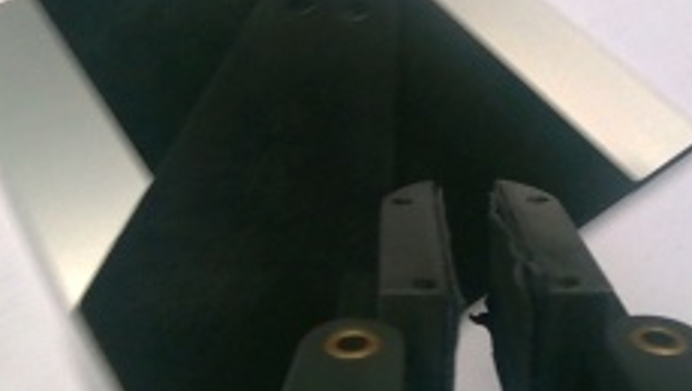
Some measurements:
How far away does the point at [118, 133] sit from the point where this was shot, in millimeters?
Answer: About 182 mm.
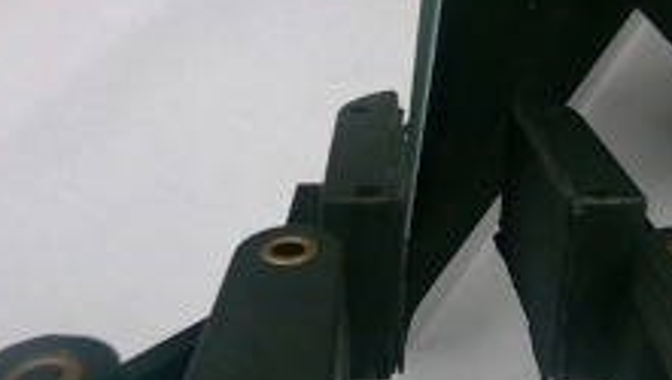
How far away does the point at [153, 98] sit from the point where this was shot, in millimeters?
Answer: About 236 mm.
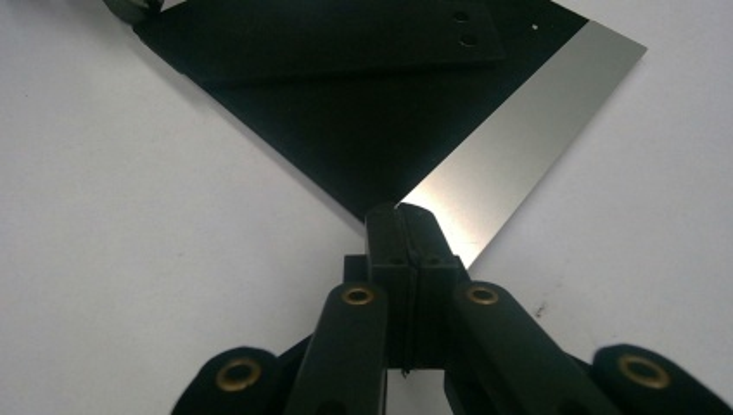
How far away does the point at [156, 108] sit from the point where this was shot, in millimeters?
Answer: About 136 mm.
